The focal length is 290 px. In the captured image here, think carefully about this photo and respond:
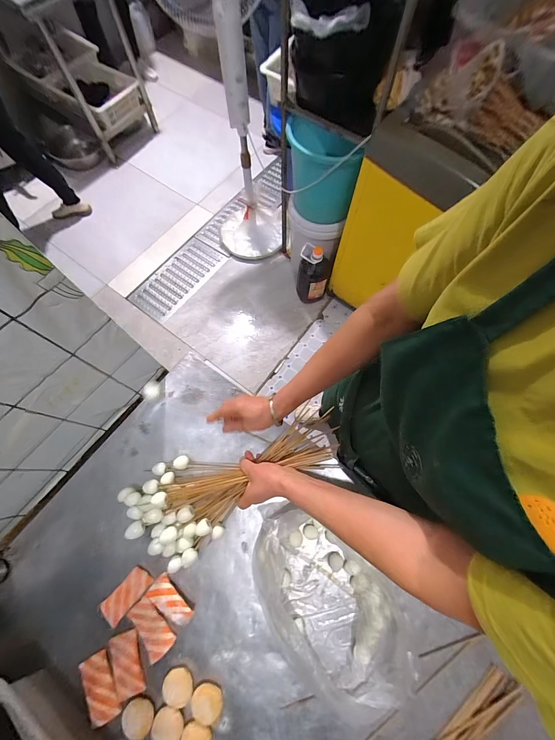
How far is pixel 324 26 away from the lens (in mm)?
510

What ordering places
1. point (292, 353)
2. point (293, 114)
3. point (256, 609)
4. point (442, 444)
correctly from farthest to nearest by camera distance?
1. point (292, 353)
2. point (293, 114)
3. point (256, 609)
4. point (442, 444)

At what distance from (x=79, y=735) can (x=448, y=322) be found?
699 millimetres

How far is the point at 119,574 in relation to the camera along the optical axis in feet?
1.598

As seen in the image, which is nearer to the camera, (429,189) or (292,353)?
(429,189)

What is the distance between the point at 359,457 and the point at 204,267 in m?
1.360

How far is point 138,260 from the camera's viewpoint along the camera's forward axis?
62.96 inches

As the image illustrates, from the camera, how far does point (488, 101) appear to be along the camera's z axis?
592mm

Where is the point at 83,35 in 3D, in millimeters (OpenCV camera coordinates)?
(-1181, -2039, 1742)

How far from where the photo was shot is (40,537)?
0.503 metres

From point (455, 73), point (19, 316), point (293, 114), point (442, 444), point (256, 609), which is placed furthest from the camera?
point (293, 114)

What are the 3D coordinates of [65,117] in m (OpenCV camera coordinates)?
(-1.207, -1.437, 1.629)

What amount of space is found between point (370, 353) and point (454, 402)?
0.555 feet

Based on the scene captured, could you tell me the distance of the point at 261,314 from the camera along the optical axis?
1413 mm

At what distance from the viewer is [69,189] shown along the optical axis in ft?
4.580

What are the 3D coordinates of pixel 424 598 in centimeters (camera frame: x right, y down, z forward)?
(14.9, 23.2, 29.1)

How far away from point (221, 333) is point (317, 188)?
73.8 cm

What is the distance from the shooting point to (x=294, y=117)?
83.1 centimetres

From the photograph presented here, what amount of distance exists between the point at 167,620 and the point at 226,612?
9.5 cm

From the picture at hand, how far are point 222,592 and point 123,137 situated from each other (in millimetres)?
2801

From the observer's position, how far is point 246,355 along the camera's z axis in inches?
53.31

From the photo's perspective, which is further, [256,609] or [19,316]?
[256,609]

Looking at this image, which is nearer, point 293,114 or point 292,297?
point 293,114
